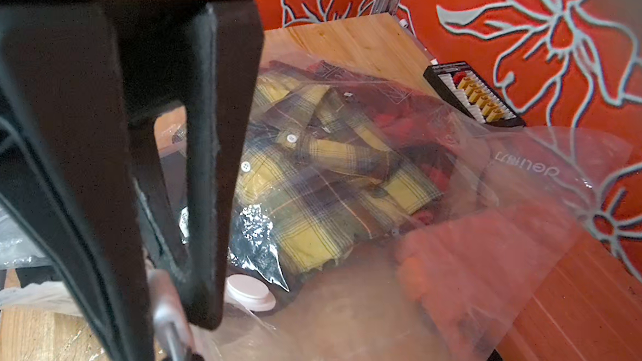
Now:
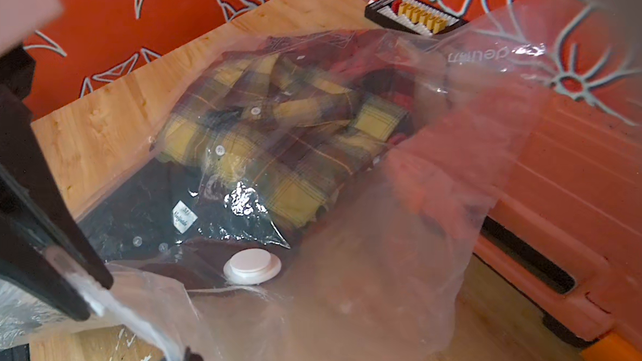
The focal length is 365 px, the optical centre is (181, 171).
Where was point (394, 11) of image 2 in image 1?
[455, 82]
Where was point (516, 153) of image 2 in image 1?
[531, 282]
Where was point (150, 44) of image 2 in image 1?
hidden
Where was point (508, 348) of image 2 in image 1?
out of view
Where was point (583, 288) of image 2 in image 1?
out of view
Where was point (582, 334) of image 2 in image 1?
out of view
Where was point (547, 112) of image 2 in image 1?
[574, 251]
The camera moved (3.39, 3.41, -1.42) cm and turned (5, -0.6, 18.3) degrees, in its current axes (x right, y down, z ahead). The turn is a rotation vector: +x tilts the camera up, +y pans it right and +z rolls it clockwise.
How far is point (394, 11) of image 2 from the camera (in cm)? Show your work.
Match in image 1: (455, 82)
Lens distortion: small, but non-square pixels can throw off triangulation
Depth ≈ 62.1 cm
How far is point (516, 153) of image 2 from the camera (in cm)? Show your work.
Match in image 1: (531, 282)
Lens distortion: small, but non-square pixels can throw off triangulation
Depth ≈ 36.4 cm
